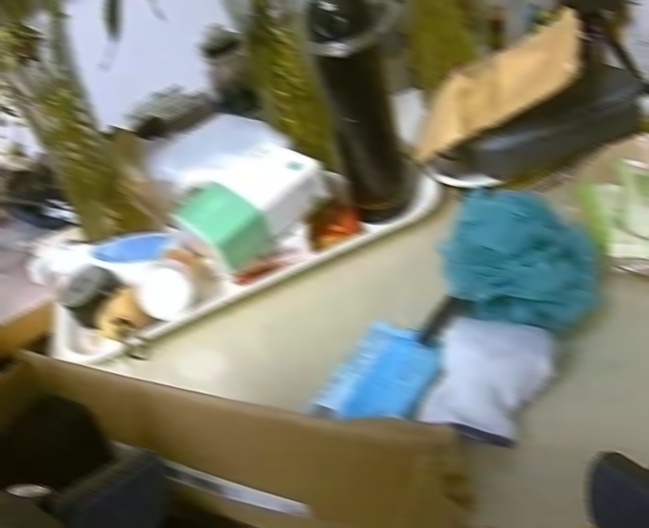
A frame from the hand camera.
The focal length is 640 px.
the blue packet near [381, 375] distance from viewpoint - 19 in
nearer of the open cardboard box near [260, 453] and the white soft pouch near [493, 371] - the open cardboard box
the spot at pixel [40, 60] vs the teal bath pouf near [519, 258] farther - the spot at pixel [40, 60]
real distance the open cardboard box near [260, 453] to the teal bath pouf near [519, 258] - 10 in
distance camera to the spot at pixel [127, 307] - 24 in
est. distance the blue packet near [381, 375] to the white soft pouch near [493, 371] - 4 in
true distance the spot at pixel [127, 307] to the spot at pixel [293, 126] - 12 in
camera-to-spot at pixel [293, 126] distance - 30 in
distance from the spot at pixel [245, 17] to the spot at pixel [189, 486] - 21 in
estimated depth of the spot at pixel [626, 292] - 20 in
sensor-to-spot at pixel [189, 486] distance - 13 in
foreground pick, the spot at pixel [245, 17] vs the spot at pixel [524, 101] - the spot at pixel [524, 101]
